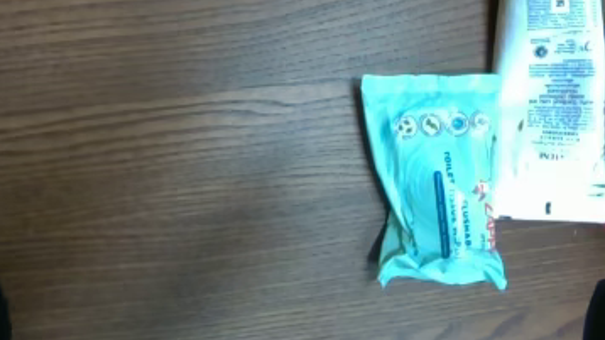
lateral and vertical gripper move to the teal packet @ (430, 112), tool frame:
0.083 m right and 0.069 m down
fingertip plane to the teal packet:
0.221 m
